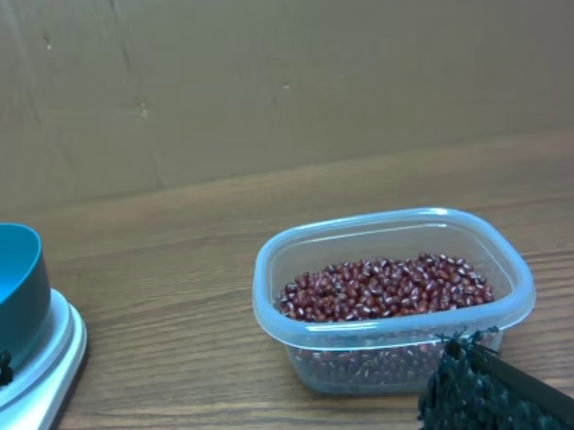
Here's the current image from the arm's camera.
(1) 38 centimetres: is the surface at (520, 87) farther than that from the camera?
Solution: yes
